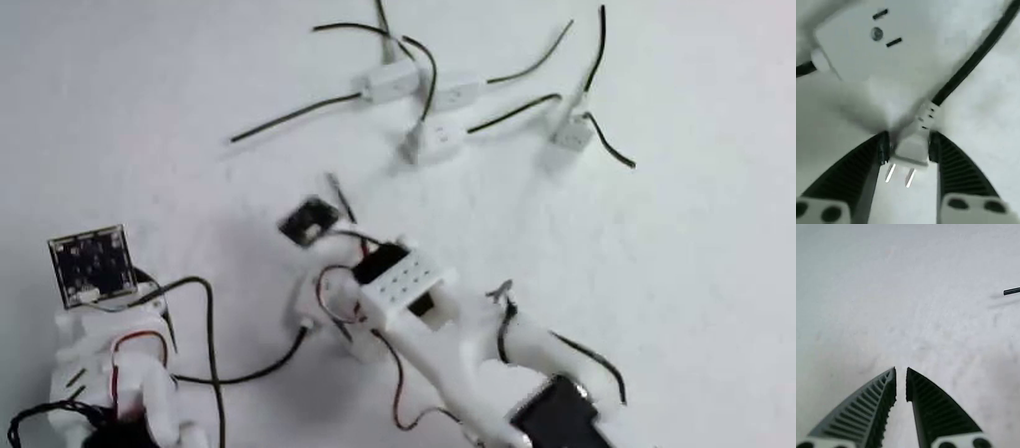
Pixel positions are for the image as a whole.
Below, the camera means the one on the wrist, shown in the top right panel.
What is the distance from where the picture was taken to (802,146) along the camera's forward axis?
125 millimetres

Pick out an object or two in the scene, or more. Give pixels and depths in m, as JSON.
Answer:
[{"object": "white outlet socket", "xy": [855, 42], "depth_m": 0.094}, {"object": "white two-prong plug", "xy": [911, 150], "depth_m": 0.123}]

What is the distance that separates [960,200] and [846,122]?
0.235ft

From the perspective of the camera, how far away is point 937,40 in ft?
0.322

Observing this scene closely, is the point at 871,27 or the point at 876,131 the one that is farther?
the point at 876,131

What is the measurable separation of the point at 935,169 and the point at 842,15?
100 millimetres

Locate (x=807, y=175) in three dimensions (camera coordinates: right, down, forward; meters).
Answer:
(-0.065, 0.041, 0.136)

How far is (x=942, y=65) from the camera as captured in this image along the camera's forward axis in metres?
0.104

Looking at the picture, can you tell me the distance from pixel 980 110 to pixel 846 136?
76 mm

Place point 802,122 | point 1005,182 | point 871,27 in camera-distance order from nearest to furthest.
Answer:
point 871,27 < point 802,122 < point 1005,182

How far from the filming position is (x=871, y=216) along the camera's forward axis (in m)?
0.152

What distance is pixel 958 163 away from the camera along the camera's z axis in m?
0.100

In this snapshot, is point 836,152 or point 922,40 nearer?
point 922,40

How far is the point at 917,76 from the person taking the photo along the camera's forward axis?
0.106 m

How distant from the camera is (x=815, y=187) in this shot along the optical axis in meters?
0.084

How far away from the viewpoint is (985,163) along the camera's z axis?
0.437 feet

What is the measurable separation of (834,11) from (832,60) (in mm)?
21

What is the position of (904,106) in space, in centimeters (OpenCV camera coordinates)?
(-0.2, -0.3, 11.4)
